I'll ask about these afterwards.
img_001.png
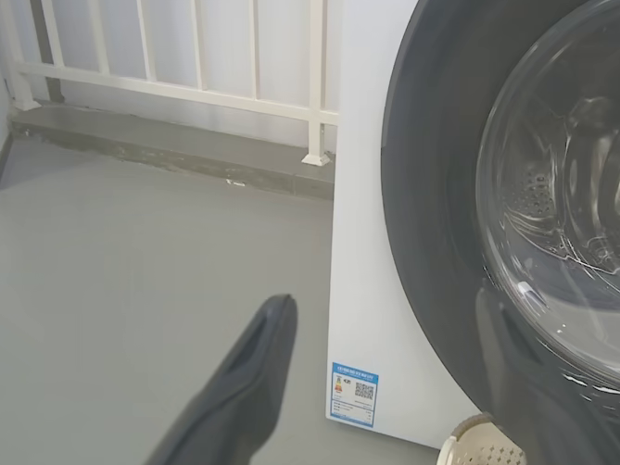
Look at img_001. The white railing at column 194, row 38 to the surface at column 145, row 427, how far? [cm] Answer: 101.3
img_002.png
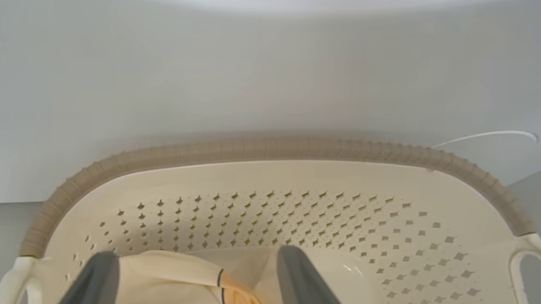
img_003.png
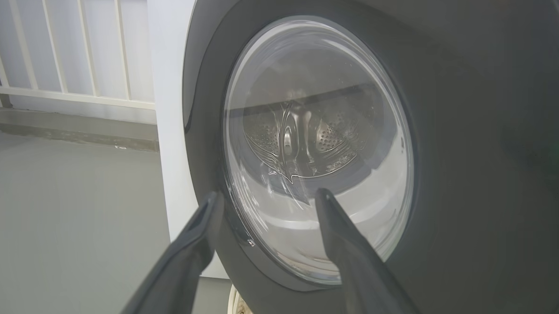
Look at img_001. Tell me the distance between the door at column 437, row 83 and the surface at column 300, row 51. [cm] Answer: 92.8
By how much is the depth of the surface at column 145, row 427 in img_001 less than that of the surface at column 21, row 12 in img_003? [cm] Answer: 26.4
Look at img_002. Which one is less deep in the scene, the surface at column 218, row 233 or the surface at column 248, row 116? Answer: surface at column 248, row 116
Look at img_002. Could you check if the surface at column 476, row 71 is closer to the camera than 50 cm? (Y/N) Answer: Y.
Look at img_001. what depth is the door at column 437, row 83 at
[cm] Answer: 37.7
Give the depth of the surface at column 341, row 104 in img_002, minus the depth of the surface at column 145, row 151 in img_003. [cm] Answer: -99.2
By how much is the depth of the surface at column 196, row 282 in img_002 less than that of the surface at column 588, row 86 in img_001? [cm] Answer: 14.2
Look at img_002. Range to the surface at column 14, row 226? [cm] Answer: 30.0
